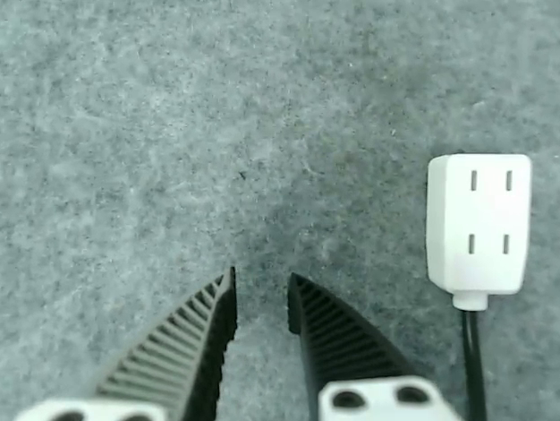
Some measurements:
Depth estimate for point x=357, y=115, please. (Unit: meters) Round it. 0.15 meters.
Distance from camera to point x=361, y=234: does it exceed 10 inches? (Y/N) N.
